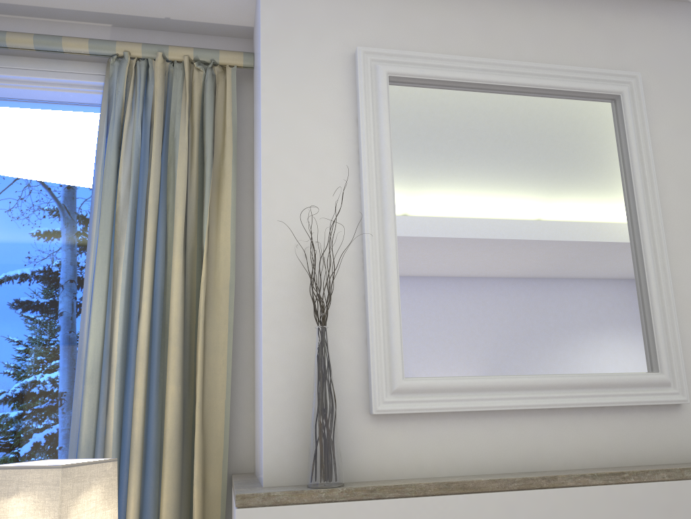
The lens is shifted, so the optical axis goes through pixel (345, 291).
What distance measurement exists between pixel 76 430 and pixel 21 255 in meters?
0.56

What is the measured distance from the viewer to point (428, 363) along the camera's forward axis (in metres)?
1.44

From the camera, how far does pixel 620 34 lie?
5.83 ft

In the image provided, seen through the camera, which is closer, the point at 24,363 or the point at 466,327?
the point at 466,327

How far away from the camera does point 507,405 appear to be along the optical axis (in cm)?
143

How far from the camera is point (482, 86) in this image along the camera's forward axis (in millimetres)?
1621

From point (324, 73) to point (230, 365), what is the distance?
83 cm

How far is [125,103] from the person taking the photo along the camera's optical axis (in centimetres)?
177

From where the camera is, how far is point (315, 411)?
1294 millimetres

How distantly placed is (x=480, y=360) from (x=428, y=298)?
0.65 feet

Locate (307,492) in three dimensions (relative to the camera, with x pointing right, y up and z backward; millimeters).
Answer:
(-79, -413, -1233)

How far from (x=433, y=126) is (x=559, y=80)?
1.33 feet

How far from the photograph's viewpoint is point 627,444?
4.95 feet

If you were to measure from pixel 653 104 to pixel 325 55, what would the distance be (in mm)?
973

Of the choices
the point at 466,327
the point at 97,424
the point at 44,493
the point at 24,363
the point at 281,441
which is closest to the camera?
the point at 44,493

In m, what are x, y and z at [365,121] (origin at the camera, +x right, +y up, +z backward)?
(0.05, 0.43, -1.51)

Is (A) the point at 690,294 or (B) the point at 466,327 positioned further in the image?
(A) the point at 690,294

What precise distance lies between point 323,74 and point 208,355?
2.67ft

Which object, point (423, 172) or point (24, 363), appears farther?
point (24, 363)

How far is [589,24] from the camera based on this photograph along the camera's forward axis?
1762mm

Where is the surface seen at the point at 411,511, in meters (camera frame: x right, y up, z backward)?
(0.14, -0.47, -1.27)

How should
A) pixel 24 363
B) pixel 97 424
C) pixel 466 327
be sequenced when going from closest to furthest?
pixel 466 327 → pixel 97 424 → pixel 24 363

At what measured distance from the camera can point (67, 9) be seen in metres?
1.79
